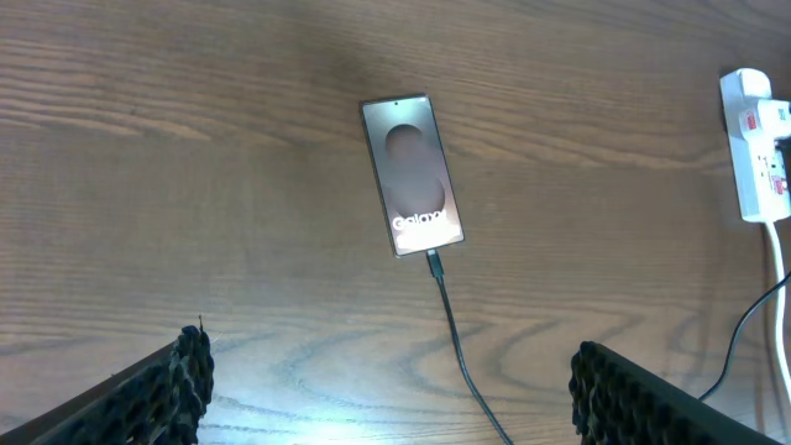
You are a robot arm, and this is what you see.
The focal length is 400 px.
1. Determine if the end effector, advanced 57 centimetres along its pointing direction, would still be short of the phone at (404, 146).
No.
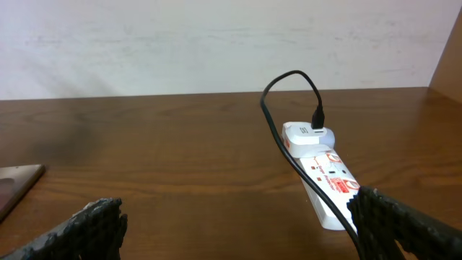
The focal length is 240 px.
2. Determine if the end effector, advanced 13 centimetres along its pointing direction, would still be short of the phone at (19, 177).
Yes.
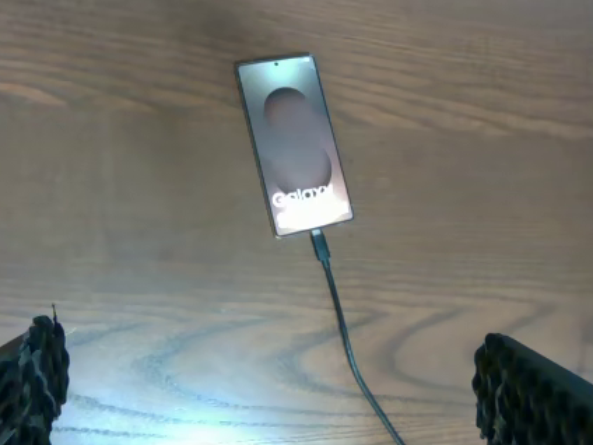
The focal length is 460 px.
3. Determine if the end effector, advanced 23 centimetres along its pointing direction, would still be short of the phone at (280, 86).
Yes.
